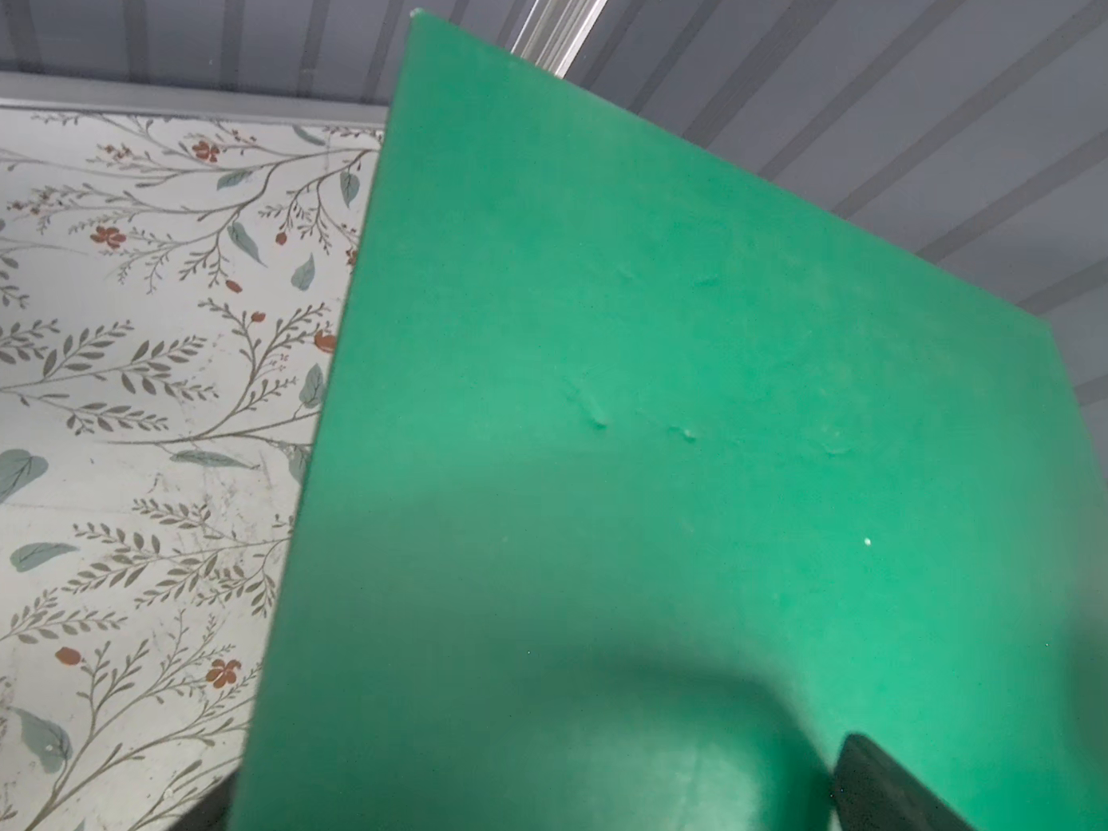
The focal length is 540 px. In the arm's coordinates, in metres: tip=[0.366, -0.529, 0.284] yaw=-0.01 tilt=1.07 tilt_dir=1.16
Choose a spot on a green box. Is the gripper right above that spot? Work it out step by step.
Green box: at (629, 436)
Going straight down, the gripper lands at: (566, 762)
Offset right in the picture ~ 0.001 m
Offset up in the picture ~ 0.053 m
Picture right, in the arm's axes = (cos(yaw), sin(yaw)) = (cos(-0.01), sin(-0.01)) = (1.000, -0.010)
Picture up, in the arm's axes = (-sin(yaw), cos(yaw)) = (0.010, 1.000)
Move = offset right * picture right + offset up * picture up = 0.001 * (1.000, -0.010) + 0.053 * (0.010, 1.000) = (0.002, 0.053) m
New position = tip + move = (0.366, -0.529) + (0.002, 0.053) = (0.368, -0.476) m
Distance to move = sqrt(0.002**2 + 0.053**2) = 0.053 m
Lined up (within 0.02 m)? 0.053 >= 0.02, so no
